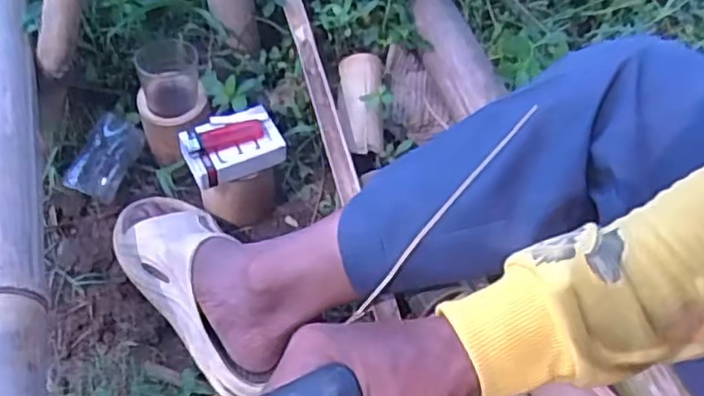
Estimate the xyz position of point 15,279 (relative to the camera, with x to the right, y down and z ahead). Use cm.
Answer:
(-25.8, 6.2, 50.1)

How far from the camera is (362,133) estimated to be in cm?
77.5

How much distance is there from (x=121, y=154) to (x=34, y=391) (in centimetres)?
37.8

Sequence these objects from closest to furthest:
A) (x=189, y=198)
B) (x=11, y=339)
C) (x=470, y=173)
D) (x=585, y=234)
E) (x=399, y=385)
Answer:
(x=399, y=385) < (x=585, y=234) < (x=11, y=339) < (x=470, y=173) < (x=189, y=198)

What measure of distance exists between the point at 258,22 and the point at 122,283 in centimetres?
35.2

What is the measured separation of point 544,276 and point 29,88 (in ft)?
1.749

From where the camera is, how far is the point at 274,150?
0.690 metres

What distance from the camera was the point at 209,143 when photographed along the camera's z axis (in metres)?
0.675

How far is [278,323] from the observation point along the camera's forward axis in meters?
0.606

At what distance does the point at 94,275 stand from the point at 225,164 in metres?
0.198

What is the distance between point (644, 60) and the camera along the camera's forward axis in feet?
1.584

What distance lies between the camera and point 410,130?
839mm

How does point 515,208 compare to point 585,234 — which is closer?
point 585,234

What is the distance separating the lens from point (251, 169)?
0.685m

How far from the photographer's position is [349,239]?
1.894 feet

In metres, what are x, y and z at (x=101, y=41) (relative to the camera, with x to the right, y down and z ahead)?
(-0.311, -0.193, 0.806)

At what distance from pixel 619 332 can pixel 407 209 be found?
0.769 feet

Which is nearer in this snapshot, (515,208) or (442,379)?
(442,379)

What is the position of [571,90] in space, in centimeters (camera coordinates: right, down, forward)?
(16.1, -8.0, 50.5)

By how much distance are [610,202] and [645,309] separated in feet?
0.509

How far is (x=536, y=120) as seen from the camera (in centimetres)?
51.2

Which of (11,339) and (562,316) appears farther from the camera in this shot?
(11,339)

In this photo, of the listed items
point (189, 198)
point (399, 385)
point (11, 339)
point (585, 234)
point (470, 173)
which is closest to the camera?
point (399, 385)
